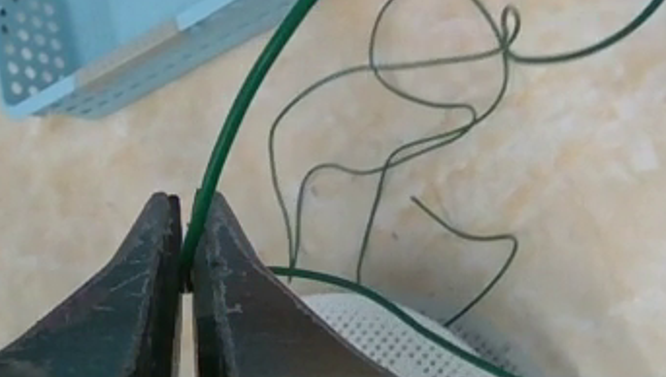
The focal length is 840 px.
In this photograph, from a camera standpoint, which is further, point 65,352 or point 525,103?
point 525,103

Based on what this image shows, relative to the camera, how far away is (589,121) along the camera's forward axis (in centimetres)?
44.8

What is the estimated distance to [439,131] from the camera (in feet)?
1.578

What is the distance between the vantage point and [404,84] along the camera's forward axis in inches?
19.38

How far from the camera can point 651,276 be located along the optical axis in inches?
16.99

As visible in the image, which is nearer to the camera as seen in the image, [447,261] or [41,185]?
[447,261]

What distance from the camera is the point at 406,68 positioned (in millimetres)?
492

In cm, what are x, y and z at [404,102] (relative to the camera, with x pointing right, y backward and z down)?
(4.0, -49.1, -5.1)

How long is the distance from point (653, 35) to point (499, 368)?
0.600 ft

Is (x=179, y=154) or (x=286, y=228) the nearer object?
(x=286, y=228)

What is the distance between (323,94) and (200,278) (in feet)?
1.372

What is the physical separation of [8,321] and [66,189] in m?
0.109

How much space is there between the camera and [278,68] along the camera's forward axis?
0.528 m

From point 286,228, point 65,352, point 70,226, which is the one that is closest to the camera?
point 65,352

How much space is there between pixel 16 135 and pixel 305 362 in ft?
1.955

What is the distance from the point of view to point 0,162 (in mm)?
628

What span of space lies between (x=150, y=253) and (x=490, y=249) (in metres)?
0.373

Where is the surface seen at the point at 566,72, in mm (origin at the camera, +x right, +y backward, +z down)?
(120, -455, -61)

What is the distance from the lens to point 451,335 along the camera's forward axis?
44.2 centimetres

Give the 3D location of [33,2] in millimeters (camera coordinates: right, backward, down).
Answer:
(-216, -574, -133)

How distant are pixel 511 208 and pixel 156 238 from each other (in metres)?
0.366

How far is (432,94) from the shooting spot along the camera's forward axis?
485 mm

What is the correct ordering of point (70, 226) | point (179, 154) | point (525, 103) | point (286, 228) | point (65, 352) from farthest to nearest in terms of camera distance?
point (70, 226), point (179, 154), point (286, 228), point (525, 103), point (65, 352)
